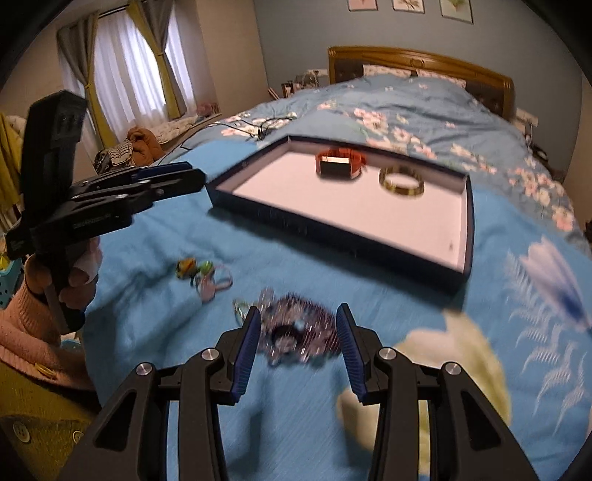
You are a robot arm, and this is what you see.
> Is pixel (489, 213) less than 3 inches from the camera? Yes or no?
no
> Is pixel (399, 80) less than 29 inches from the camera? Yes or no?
no
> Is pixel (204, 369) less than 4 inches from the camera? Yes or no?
yes
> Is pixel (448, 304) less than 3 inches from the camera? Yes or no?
no
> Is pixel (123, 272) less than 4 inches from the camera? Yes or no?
no
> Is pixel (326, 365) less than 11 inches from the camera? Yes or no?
yes
